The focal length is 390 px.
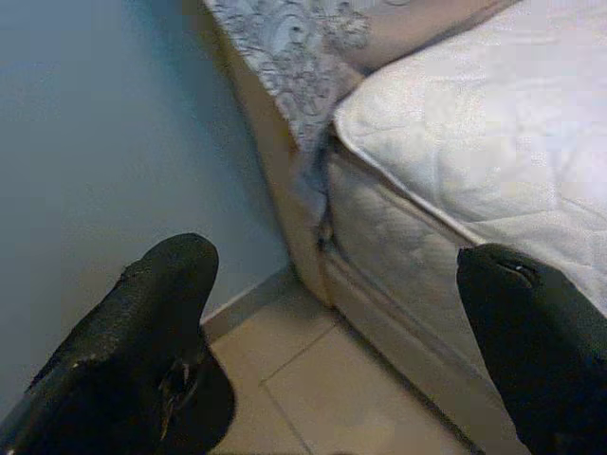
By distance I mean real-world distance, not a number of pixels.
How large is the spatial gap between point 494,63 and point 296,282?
632 mm

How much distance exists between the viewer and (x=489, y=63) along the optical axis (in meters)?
0.540

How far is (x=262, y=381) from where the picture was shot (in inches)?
33.26

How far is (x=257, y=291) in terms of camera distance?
35.60 inches

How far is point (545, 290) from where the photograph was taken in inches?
2.79

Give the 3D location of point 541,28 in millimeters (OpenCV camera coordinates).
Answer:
(355, -300, 582)

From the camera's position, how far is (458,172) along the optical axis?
1.441 feet

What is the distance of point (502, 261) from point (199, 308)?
0.067 m

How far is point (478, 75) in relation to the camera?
527mm

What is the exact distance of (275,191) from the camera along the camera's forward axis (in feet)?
2.503

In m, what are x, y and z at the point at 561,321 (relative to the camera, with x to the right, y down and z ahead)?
(0.043, 0.016, 0.065)

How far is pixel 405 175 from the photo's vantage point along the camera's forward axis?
18.89 inches

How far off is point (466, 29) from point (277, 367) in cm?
74.9

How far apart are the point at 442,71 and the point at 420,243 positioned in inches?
9.94

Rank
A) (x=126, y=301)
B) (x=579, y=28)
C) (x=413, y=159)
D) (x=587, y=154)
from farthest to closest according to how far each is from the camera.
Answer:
(x=579, y=28), (x=413, y=159), (x=587, y=154), (x=126, y=301)

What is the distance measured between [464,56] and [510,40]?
7.9 cm

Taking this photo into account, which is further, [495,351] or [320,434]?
[320,434]

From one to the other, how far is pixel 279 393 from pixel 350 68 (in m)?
0.658

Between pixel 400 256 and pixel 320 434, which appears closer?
pixel 400 256

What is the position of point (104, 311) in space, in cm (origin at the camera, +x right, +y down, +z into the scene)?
(-3.4, 1.4, 6.5)

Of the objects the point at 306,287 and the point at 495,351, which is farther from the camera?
the point at 306,287

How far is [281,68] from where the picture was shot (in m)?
0.462

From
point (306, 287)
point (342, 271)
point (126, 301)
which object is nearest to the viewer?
point (126, 301)
